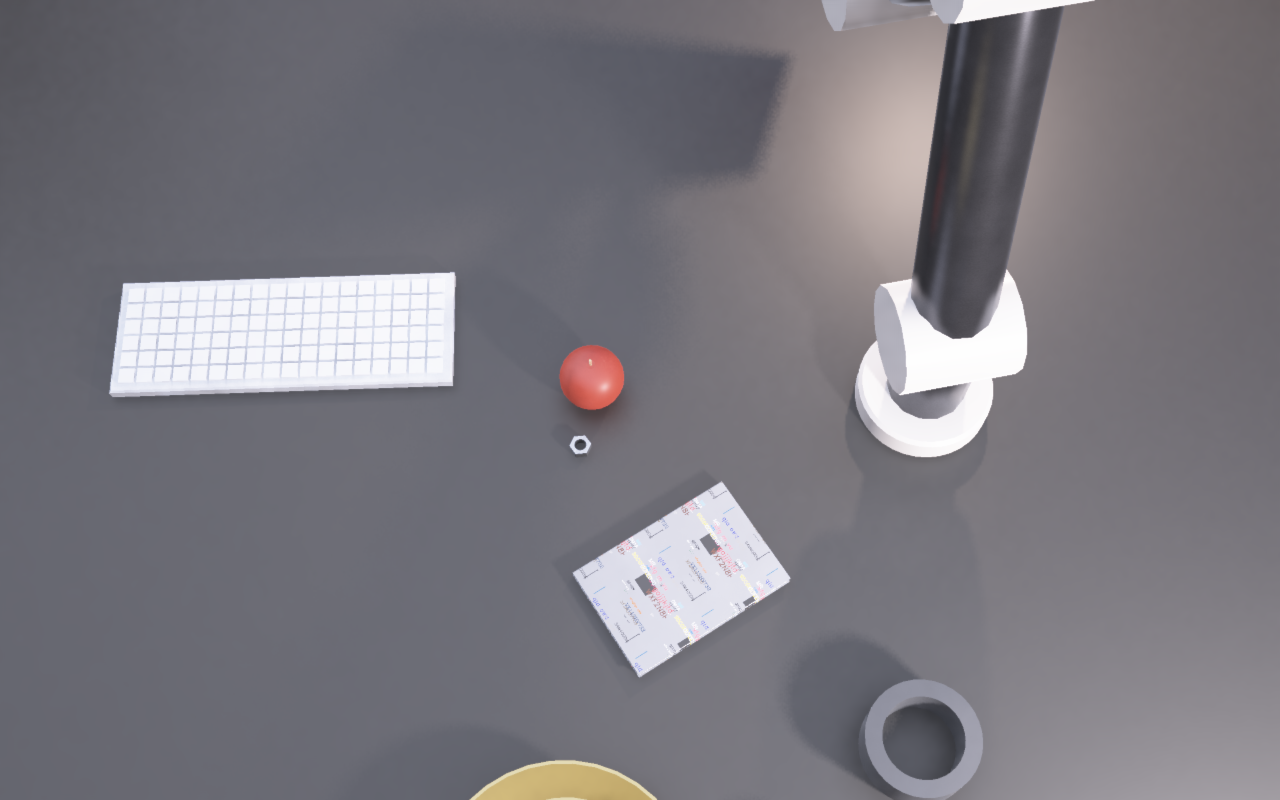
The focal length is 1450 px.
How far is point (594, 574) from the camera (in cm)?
142.6
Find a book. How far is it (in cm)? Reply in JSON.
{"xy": [680, 578], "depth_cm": 142.3}
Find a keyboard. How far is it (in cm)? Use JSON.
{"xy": [285, 335], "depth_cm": 153.0}
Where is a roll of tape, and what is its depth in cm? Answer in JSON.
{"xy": [944, 709], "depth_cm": 134.8}
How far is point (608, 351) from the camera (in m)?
1.48
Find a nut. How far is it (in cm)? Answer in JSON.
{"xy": [576, 442], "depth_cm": 149.0}
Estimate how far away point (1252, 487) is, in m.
1.47
